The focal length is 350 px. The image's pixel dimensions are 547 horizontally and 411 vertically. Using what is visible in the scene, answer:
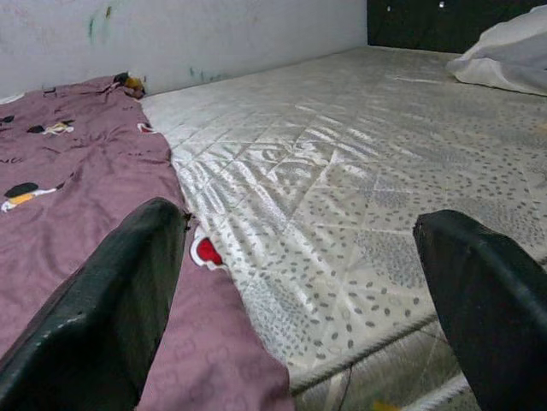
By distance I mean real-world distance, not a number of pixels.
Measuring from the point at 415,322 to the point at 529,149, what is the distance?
17.20 inches

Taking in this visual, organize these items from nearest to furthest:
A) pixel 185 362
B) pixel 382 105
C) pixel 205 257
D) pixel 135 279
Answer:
1. pixel 135 279
2. pixel 185 362
3. pixel 205 257
4. pixel 382 105

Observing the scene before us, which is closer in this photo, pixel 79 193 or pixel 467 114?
pixel 79 193

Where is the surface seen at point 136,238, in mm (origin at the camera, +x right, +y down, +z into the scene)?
(-29, 8, 73)

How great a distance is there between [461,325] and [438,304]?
0.037ft

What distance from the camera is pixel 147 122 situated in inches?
40.77

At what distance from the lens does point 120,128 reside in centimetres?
93.8

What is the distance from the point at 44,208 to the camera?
0.610 meters

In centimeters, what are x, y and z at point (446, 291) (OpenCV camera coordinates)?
(4.3, 2.3, 8.7)

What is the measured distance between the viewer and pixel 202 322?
0.277 meters

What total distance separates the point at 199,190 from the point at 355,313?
0.373m

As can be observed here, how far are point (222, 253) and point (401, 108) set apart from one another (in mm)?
626

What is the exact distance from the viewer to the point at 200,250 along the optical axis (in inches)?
16.83

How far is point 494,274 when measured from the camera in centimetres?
6.8

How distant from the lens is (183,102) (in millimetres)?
1234

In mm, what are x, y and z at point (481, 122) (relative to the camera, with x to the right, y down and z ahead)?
(422, -159, 713)

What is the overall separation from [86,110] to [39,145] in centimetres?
28.9

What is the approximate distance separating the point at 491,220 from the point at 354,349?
259 mm

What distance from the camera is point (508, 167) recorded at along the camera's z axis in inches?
21.36

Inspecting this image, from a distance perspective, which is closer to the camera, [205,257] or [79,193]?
[205,257]

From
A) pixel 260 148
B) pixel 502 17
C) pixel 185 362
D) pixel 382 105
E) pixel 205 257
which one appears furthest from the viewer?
pixel 502 17

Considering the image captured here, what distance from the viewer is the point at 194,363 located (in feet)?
0.806

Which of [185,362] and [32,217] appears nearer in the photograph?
[185,362]
